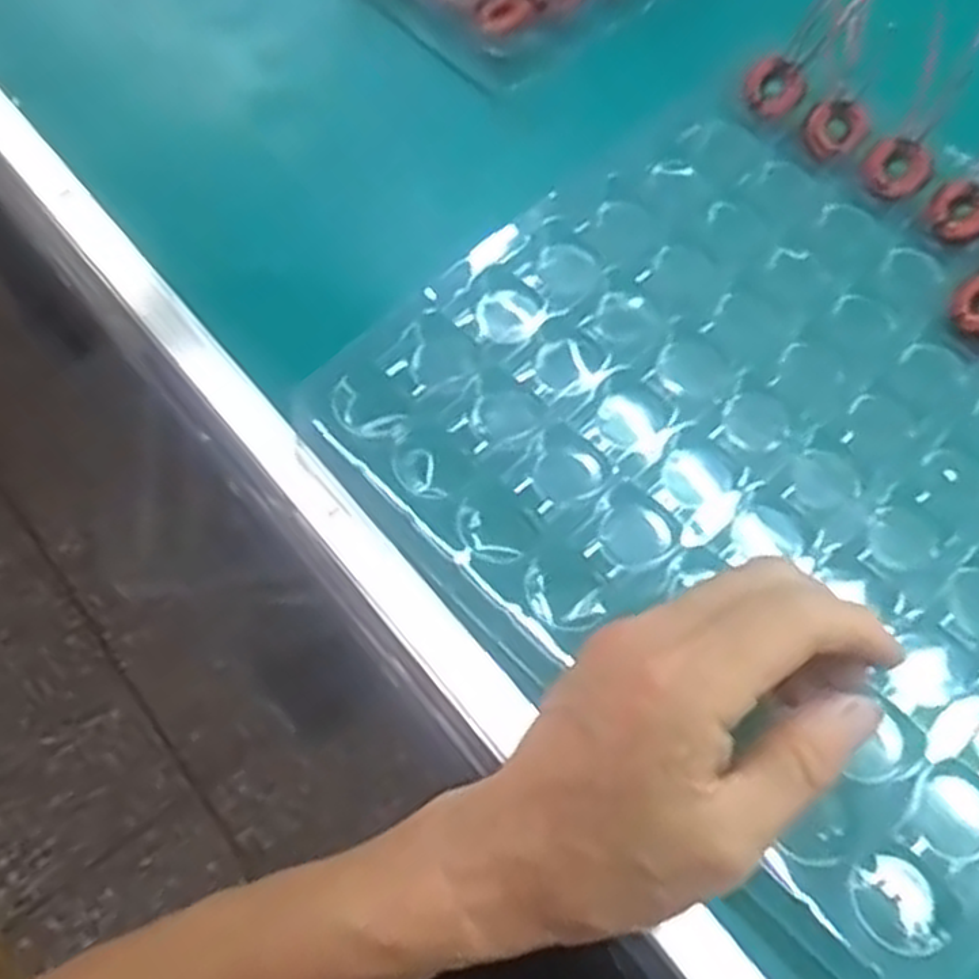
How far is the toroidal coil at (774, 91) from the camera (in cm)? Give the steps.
Edges: (774, 55), (774, 120)
True size ~ 3.0 cm
Size in pixels = 120 - 55 = 65 px
Focal length ~ 1020 px
Depth = focal length * true size / size in pixels = 1020 * 3.0 / 65 = 47.1 cm
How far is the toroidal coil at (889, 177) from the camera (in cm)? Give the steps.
Edges: (860, 168), (933, 168)
True size ~ 3.2 cm
Size in pixels = 933 - 860 = 73 px
Depth = focal length * true size / size in pixels = 1020 * 3.2 / 73 = 44.7 cm
